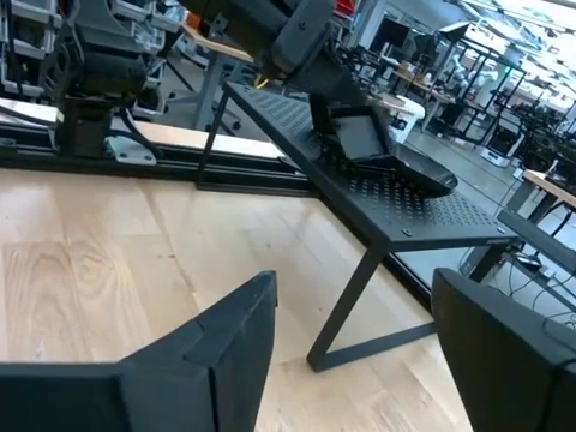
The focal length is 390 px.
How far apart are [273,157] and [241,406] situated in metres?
0.65

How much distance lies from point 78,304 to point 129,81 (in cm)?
25.3

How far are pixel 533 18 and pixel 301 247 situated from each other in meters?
4.94

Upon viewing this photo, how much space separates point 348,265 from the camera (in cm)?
53.6

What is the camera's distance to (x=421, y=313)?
1.643ft

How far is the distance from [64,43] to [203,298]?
29.8 cm

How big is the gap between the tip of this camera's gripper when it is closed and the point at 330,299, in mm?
358

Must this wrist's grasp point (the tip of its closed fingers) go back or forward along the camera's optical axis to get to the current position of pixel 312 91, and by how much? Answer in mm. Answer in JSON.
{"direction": "forward", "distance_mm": 242}

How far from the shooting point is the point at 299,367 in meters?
0.35

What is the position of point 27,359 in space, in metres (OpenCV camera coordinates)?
(-0.176, 0.097, 0.273)

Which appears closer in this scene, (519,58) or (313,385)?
(313,385)

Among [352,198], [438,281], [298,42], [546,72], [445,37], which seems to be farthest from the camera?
[445,37]

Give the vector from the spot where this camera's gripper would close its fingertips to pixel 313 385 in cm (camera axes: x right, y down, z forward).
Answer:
(0.5, 13.1, 23.3)

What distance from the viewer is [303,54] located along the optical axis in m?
0.30

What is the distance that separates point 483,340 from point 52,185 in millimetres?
475

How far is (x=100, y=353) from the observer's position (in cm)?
29.6

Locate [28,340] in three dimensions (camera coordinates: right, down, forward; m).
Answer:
(-0.183, 0.088, 0.285)

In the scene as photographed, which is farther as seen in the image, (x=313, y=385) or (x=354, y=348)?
(x=354, y=348)

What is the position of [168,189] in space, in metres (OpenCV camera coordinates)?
(-0.157, -0.036, 0.527)

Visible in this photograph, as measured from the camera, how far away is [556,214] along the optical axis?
2679mm

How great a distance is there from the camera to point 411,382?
15.22 inches

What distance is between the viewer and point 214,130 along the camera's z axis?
522mm

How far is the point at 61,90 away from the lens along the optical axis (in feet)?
1.41

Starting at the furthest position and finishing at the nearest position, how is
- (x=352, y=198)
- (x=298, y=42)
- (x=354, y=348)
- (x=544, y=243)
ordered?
(x=544, y=243) → (x=354, y=348) → (x=352, y=198) → (x=298, y=42)

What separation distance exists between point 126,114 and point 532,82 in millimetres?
4835

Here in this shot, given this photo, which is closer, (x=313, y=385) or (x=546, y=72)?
(x=313, y=385)

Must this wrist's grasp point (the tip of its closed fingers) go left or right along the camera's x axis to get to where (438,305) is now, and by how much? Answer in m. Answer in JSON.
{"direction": "right", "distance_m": 0.021}
